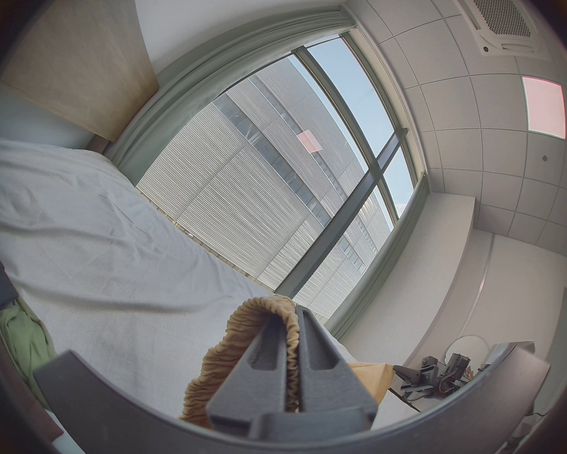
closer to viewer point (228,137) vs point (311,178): point (228,137)
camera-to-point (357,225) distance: 62.9 inches
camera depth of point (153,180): 31.0 inches
